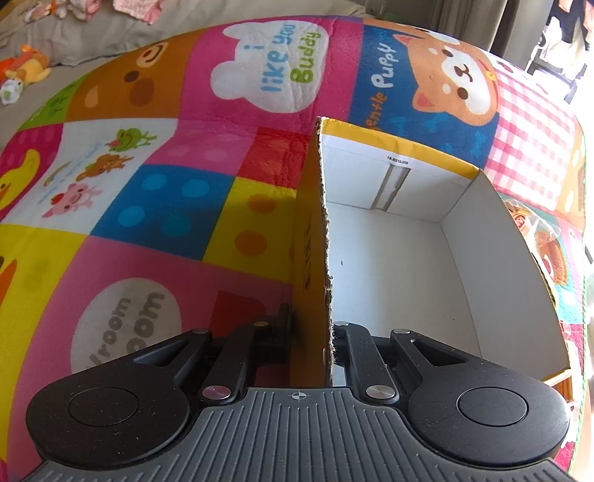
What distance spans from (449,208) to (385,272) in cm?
9.4

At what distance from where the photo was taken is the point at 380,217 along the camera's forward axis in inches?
8.92

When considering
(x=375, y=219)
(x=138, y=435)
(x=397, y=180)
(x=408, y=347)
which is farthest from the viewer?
(x=375, y=219)

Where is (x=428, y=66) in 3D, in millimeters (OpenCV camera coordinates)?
(158, -218, 260)

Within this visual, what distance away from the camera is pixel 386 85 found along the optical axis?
269mm

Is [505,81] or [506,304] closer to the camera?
[506,304]

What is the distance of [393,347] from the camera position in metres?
0.09

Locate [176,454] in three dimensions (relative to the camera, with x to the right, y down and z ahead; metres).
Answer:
(-0.024, 0.040, 0.038)

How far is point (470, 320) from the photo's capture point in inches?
7.16

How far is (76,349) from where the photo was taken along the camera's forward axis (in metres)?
0.12

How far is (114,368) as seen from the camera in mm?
61

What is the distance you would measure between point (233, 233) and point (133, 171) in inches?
5.14

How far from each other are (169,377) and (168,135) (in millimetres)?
295

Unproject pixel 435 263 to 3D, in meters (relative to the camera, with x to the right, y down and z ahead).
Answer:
(0.113, 0.015, 0.212)

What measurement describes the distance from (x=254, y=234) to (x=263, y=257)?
0.02 m

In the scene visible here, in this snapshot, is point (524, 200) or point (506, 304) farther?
point (524, 200)

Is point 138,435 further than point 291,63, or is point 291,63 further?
point 291,63

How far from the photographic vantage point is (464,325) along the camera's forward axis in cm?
17.8

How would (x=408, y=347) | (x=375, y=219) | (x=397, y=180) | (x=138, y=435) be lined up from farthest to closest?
(x=375, y=219), (x=397, y=180), (x=408, y=347), (x=138, y=435)

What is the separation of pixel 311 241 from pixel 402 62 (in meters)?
0.28

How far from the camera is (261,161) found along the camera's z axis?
0.26m

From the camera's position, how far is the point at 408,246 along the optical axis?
8.51 inches

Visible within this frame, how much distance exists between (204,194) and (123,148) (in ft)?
0.52
